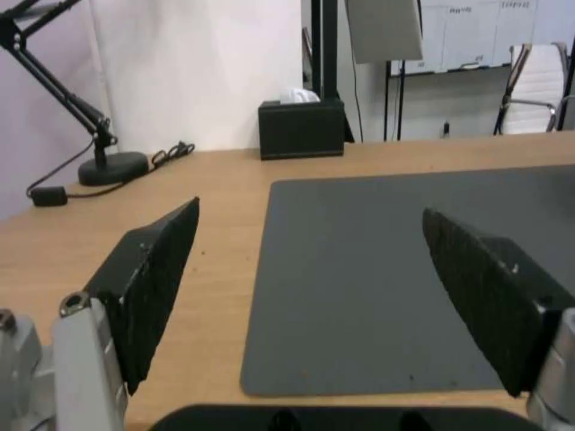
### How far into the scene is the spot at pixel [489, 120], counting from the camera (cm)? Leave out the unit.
295.4

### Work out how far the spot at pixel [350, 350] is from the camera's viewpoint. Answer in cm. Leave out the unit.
23.5

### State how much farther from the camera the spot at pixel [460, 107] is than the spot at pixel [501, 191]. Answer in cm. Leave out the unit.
245.3

